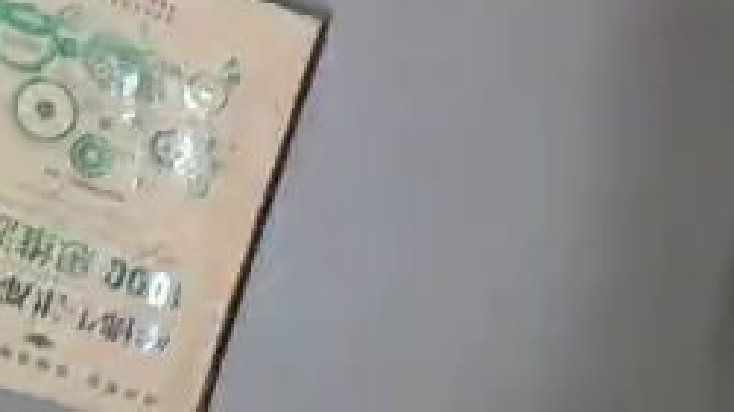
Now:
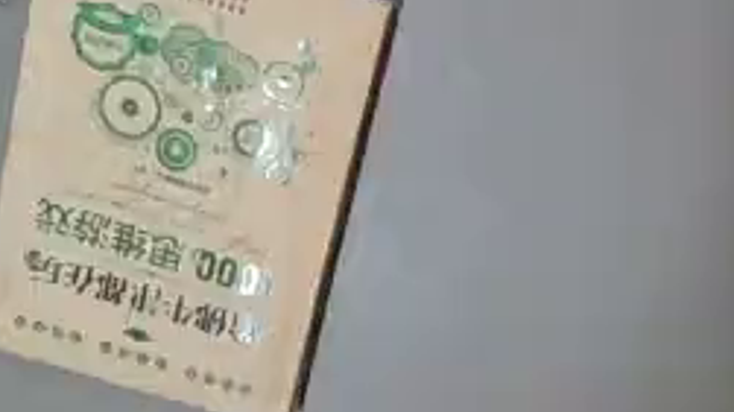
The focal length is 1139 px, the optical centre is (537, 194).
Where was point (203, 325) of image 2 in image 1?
[108, 334]
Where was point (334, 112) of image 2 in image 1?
[257, 126]
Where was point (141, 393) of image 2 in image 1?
[38, 399]
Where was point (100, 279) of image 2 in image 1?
[3, 282]
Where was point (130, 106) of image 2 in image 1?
[45, 109]
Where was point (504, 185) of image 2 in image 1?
[422, 207]
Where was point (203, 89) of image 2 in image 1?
[123, 96]
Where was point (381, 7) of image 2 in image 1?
[310, 24]
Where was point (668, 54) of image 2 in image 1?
[589, 88]
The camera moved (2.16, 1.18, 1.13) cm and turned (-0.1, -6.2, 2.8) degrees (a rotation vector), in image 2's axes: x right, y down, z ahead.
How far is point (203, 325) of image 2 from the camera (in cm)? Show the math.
Same point in image 1: (108, 334)
Lens distortion: small
Corrected for the turn = (108, 334) rotated by (0.1, 6.2, -2.8) degrees = (251, 344)
Disparity in x = 251 - 203 = 48 px
Pixels from centre = 251 - 537 = -286 px
Depth = (focal length · move right - pixels from centre · move ahead) / disparity = (1139 · 2.16 - (-286) · 1.13) / 48 = (2460.24 - (-323.18)) / 48 = 2783.42 / 48 = 58.0 cm
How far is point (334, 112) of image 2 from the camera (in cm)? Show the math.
Same point in image 1: (257, 126)
Lens distortion: small
Corrected for the turn = (257, 126) rotated by (0.1, 6.2, -2.8) degrees = (382, 136)
Disparity in x = 382 - 334 = 48 px
Pixels from centre = 382 - 537 = -155 px
Depth = (focal length · move right - pixels from centre · move ahead) / disparity = (1139 · 2.16 - (-155) · 1.13) / 48 = (2460.24 - (-175.15)) / 48 = 2635.39 / 48 = 54.9 cm
